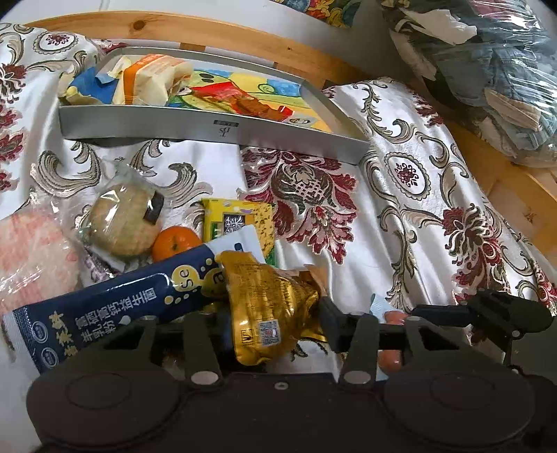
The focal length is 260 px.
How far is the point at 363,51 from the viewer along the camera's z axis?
503 millimetres

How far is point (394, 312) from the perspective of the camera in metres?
0.20

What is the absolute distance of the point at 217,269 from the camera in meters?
0.14

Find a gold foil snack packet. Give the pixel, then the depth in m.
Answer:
(268, 307), 0.112 m

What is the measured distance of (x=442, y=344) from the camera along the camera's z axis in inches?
2.83

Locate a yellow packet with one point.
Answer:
(240, 220)

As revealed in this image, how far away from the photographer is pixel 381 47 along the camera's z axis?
508 mm

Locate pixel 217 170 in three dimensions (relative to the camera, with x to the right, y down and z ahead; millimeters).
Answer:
(-55, -60, 215)

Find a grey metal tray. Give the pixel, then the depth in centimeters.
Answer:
(216, 131), 22.3 centimeters

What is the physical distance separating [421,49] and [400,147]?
0.25 m

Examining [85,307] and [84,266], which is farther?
[84,266]

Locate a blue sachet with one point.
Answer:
(104, 317)

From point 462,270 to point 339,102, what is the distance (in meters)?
0.32

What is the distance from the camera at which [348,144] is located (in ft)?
0.93

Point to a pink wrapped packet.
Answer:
(31, 258)

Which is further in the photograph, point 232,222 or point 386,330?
point 232,222

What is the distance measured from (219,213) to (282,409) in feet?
0.50

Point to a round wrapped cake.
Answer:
(122, 220)

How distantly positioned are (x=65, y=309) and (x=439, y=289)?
0.29 m

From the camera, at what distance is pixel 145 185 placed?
15.5 cm

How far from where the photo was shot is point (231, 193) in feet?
0.68

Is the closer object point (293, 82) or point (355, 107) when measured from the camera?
point (355, 107)

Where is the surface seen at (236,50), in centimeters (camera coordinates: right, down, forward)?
(-8.1, -33.7, 36.8)
